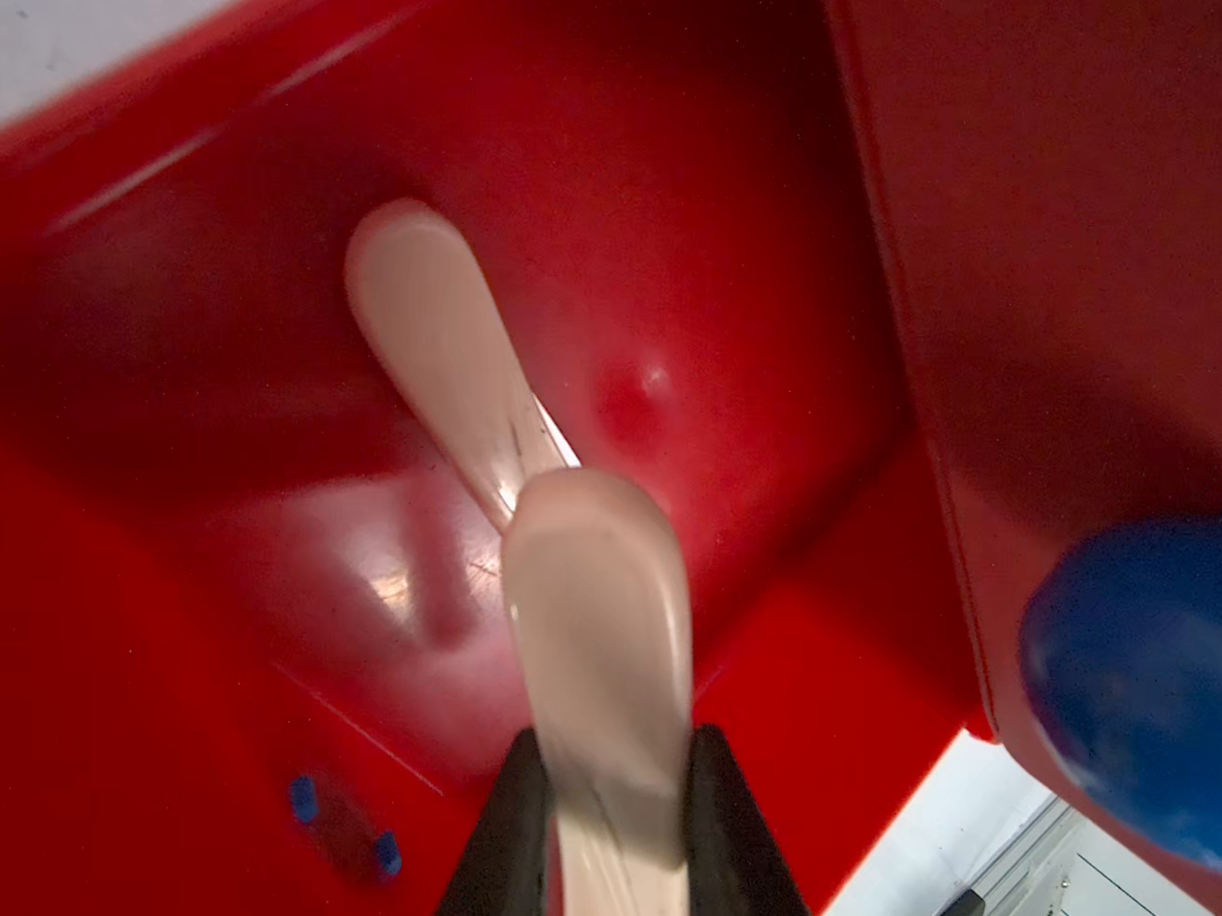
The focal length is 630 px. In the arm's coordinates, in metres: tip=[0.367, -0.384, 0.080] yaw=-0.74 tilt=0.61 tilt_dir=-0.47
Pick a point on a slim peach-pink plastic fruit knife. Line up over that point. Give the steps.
Slim peach-pink plastic fruit knife: pixel (595, 660)
Where the gripper would land: (591, 750)
Error right in the picture: about -0.005 m
Error up in the picture: about 0.024 m
Picture right, in the arm's axes = (cos(yaw), sin(yaw)) = (cos(-0.74), sin(-0.74)) = (0.738, -0.674)
Picture up, in the arm's axes = (-sin(yaw), cos(yaw)) = (0.674, 0.738)
Move = error right * picture right + error up * picture up = -0.005 * (0.738, -0.674) + 0.024 * (0.674, 0.738) = (0.012, 0.021) m
Goal = tip + move = (0.367, -0.384) + (0.012, 0.021) = (0.379, -0.363) m
Length of the move = sqrt(0.012^2 + 0.021^2) = 0.024 m
Lined up already (within 0.02 m)? 0.024 >= 0.02, so no
